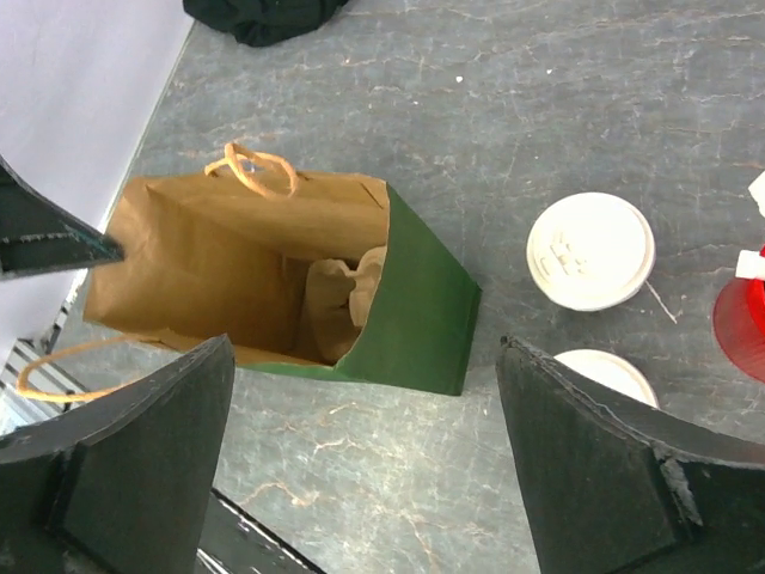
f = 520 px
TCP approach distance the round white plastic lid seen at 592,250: 18 cm.
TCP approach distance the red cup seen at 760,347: 10 cm.
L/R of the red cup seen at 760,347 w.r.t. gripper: Right.
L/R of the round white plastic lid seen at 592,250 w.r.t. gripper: Right.
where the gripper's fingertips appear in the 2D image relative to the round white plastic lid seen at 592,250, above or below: Below.
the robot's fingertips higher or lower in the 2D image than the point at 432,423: Higher.
